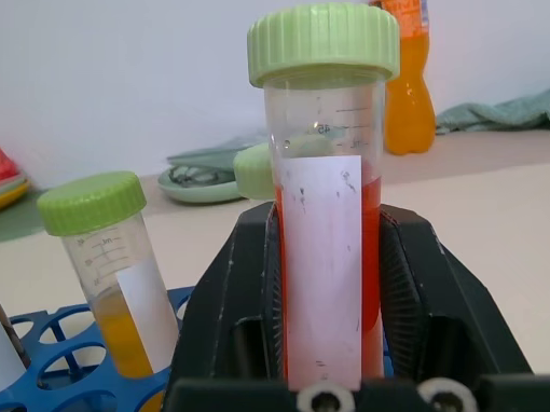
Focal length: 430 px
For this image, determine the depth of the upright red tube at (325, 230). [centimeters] That's 8.6 centimeters.
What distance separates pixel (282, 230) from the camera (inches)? I'd estimate 3.7 inches.
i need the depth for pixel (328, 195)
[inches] Close to 3.4 inches.
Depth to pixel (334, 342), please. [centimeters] I'd estimate 9.0 centimeters.
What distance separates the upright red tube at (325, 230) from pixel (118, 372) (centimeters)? They're about 12.0 centimeters apart.
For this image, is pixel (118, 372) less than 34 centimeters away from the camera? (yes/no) yes
